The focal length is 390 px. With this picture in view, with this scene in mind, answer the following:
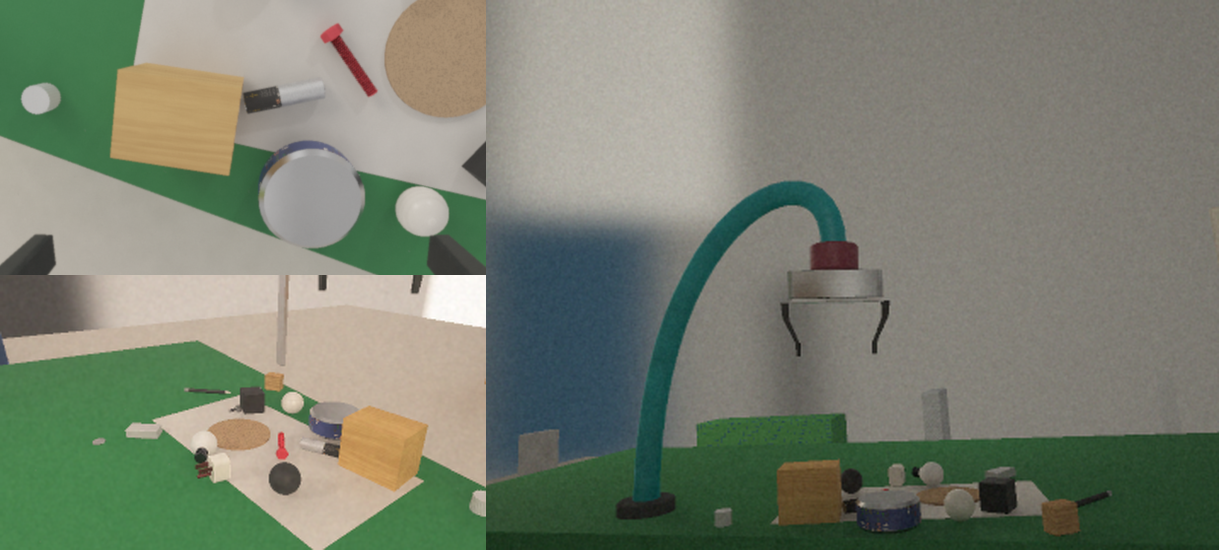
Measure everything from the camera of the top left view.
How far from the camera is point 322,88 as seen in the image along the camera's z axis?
313 mm

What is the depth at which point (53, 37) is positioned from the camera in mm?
326

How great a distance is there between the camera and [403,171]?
34.8 cm

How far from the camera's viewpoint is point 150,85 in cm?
26.1

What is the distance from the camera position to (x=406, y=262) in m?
0.37

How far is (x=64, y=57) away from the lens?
33.0 cm

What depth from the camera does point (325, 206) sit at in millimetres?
320
